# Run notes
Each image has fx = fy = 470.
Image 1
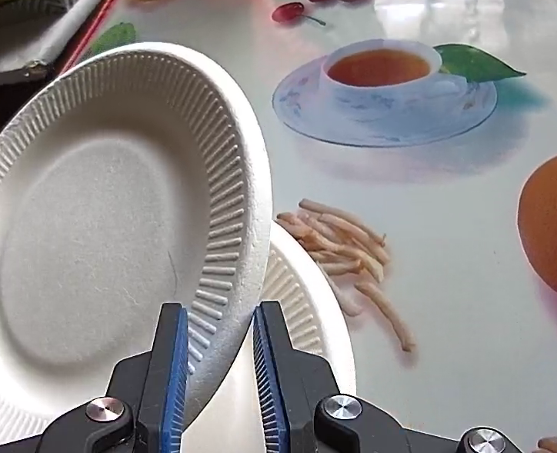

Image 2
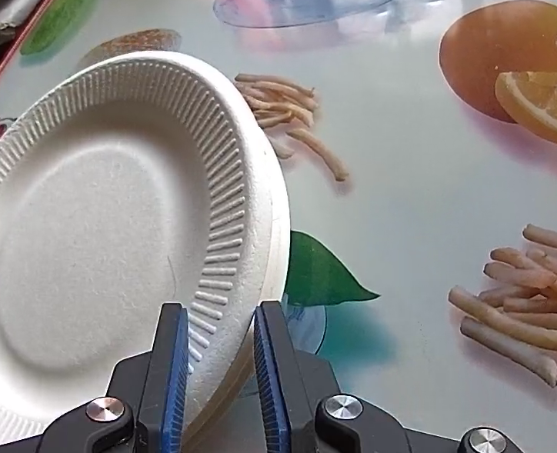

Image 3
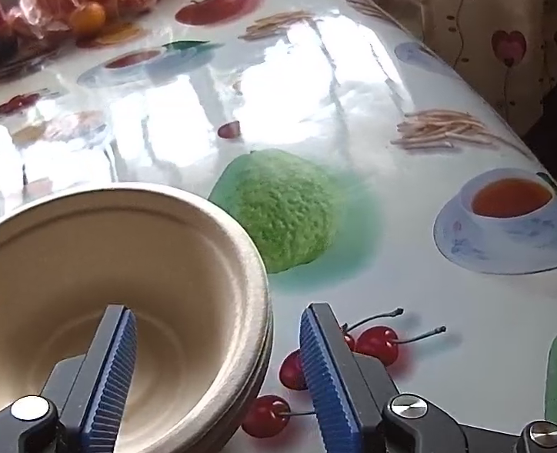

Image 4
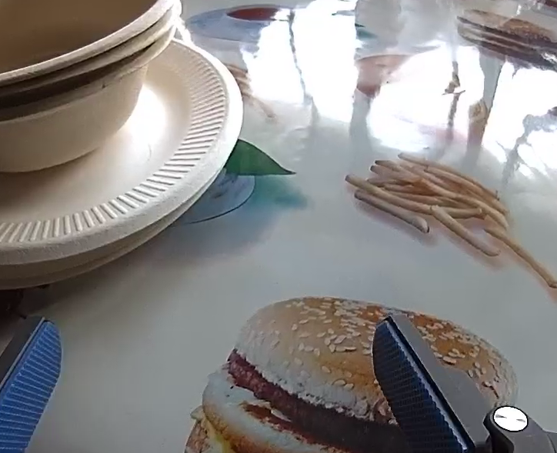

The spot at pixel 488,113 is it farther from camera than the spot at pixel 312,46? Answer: No
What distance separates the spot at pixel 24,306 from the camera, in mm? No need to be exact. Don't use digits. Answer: One hundred forty-eight millimetres
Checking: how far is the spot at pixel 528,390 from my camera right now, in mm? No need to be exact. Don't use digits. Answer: One hundred twenty-six millimetres
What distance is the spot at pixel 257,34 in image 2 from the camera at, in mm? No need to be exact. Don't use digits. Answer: Two hundred twelve millimetres
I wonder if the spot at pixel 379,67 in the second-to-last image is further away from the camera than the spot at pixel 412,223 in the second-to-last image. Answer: Yes
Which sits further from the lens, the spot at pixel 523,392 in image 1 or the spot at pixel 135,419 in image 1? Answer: The spot at pixel 523,392 in image 1
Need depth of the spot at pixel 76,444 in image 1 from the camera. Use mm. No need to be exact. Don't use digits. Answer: Sixty-seven millimetres
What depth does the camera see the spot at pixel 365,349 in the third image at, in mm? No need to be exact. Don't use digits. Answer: One hundred eighty-four millimetres
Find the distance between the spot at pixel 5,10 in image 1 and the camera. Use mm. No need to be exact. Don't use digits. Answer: Four hundred seventy-one millimetres
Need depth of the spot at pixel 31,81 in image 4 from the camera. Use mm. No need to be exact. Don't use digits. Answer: One hundred twenty-three millimetres
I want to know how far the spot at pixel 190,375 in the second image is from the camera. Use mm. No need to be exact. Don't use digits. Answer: One hundred twenty-three millimetres
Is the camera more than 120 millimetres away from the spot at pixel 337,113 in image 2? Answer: Yes
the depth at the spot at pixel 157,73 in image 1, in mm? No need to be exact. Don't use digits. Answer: One hundred sixty-five millimetres
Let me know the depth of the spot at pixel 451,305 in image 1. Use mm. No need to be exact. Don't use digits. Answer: One hundred fifty-six millimetres
